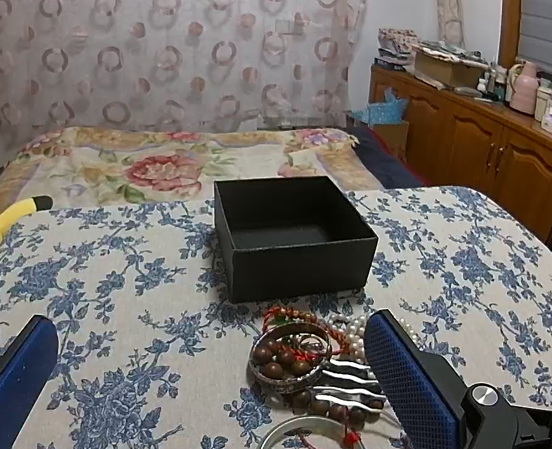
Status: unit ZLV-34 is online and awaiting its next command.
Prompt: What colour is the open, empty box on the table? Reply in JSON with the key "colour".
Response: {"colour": "black"}

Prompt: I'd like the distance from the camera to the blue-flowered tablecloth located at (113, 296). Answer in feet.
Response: 1.0 ft.

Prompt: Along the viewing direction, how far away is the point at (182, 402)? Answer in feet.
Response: 0.8 ft.

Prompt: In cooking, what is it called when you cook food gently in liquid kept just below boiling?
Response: Simmering

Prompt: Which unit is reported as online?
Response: ZLV-34

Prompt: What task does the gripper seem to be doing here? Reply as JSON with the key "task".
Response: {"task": "picking up jewellery, probably to put it in the box"}

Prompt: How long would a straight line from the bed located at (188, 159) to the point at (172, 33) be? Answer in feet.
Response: 3.4 ft.

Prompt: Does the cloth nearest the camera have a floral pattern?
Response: Yes, it does

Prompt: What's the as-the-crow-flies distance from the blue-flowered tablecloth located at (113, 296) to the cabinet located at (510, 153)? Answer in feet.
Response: 5.2 ft.

